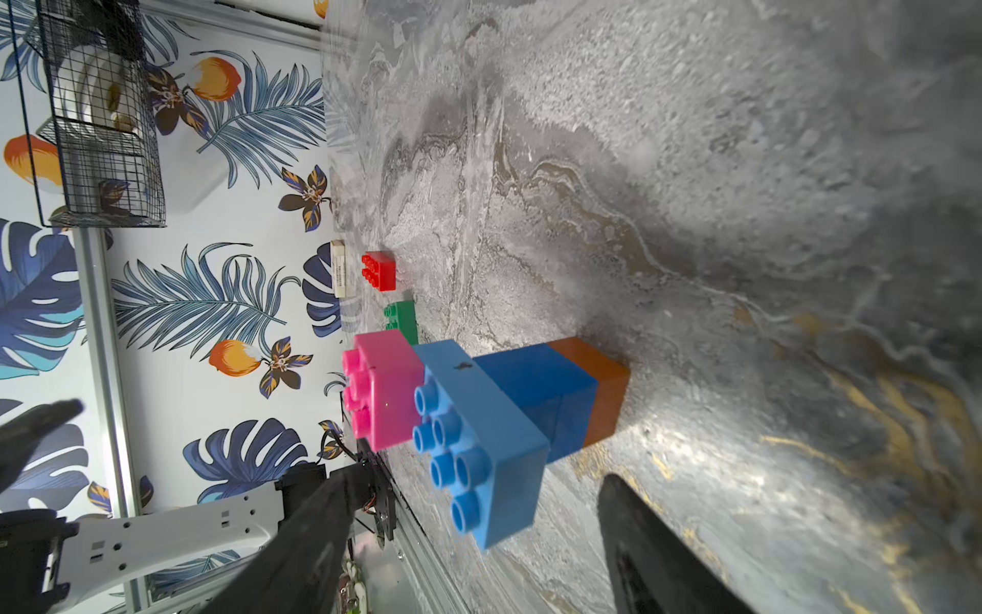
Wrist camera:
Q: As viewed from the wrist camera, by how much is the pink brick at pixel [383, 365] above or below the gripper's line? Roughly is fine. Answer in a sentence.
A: According to the wrist camera, the pink brick at pixel [383, 365] sits relative to the claw's center line at 13mm up.
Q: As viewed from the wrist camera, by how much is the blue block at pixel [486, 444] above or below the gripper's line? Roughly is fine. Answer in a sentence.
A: According to the wrist camera, the blue block at pixel [486, 444] sits relative to the claw's center line at 13mm up.
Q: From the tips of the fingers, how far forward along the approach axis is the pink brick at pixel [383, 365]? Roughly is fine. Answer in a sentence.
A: Along the gripper's pointing direction, the pink brick at pixel [383, 365] lies ahead of the fingertips by 39mm.
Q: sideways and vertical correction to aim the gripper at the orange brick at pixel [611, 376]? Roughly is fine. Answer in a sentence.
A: Aiming the tool tip at the orange brick at pixel [611, 376] without moving forward requires 53mm right and 2mm up.
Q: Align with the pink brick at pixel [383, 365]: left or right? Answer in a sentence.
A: Measured against the claw, the pink brick at pixel [383, 365] lies left.
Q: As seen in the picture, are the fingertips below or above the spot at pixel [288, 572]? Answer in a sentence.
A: The fingertips appear above the spot at pixel [288, 572] in the picture.
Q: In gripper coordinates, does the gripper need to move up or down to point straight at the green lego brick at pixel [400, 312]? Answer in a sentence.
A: To aim directly at the green lego brick at pixel [400, 312], the end effector must shift, in its own frame, down.
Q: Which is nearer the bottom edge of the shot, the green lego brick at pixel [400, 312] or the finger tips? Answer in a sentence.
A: The finger tips are closer to the bottom edge than the green lego brick at pixel [400, 312].
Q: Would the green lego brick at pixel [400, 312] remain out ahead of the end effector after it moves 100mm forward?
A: yes
